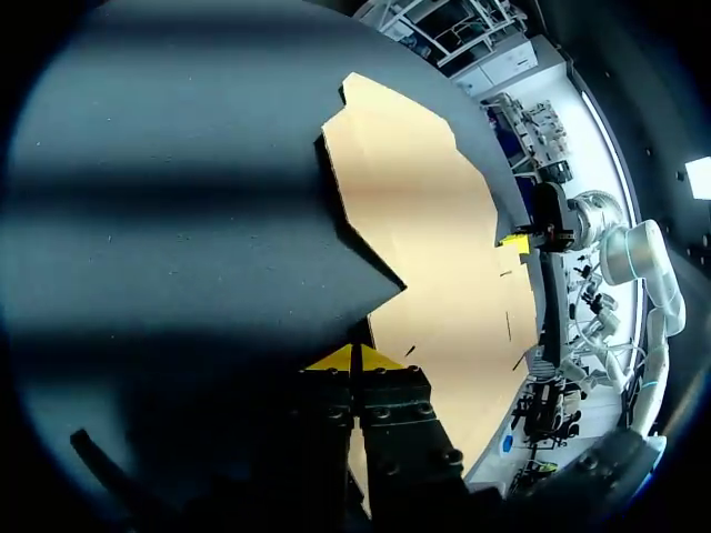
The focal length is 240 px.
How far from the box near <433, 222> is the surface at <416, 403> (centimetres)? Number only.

14.1

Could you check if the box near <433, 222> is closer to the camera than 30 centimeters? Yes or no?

Yes.

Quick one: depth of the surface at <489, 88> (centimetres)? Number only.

283.4

